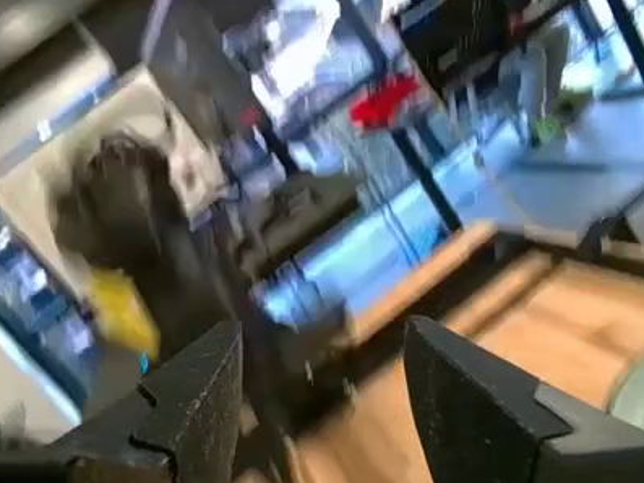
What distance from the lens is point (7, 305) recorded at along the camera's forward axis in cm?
326.6

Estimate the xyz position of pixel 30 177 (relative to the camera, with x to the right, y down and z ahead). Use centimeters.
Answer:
(-177.5, -39.0, 305.6)

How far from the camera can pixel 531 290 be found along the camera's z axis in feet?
2.231

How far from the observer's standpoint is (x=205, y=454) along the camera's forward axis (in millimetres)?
71

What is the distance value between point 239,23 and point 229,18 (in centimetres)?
6.8

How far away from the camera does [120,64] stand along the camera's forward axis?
322.9cm

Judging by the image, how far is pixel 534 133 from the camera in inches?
141.33

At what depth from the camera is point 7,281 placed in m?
3.243

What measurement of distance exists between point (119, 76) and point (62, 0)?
0.534 m

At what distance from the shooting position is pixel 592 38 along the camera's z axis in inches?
150.41

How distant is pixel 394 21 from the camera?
2318 millimetres

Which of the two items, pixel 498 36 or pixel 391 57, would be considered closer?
pixel 498 36

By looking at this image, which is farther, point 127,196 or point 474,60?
point 474,60

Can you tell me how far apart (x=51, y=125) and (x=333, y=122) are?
5.922 feet

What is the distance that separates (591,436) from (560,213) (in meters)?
2.885

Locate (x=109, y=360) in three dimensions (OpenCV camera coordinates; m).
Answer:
(-0.545, 0.305, 1.300)

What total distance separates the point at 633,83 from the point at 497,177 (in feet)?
3.198

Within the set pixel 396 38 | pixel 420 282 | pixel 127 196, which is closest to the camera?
pixel 127 196

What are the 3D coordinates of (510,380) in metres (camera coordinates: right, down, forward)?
(0.027, 0.020, 0.078)

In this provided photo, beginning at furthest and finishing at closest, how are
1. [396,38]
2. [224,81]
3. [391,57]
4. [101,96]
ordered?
[391,57] > [101,96] > [396,38] > [224,81]

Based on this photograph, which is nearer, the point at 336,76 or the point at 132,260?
the point at 132,260

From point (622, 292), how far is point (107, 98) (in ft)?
10.537

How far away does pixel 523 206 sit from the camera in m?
2.977
